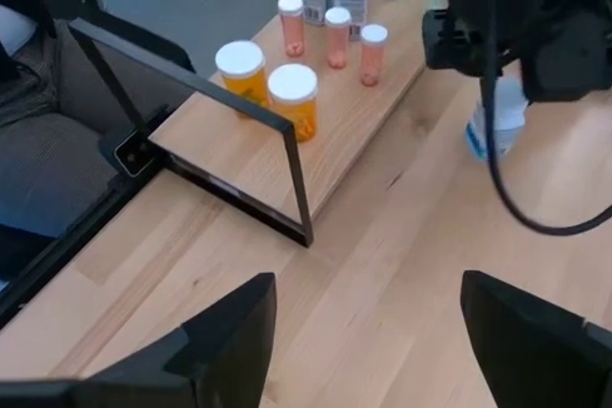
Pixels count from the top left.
To swap the places of the black frame bar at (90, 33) and the white bottle at (510, 98), which way in the image must the white bottle at (510, 98) move, right or left? Left
Suppose the image is rotated so its left edge becomes the top edge. Would the white bottle at (510, 98) be below or above the black frame bar? Below
Scanning upward from the bottom edge of the image, which of the black frame bar or the white bottle at (510, 98) do you hit last? The black frame bar
